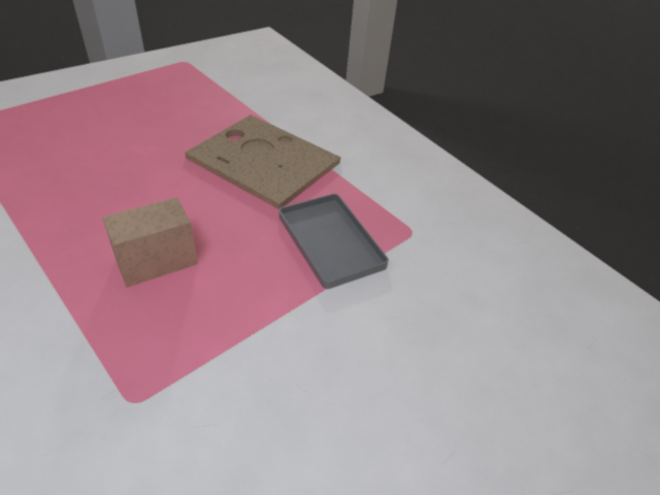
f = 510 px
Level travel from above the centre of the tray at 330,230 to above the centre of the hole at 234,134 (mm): 200
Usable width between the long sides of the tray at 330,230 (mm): 65
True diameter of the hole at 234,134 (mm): 22
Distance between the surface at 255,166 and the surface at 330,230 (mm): 123
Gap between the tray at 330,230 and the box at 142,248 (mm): 93
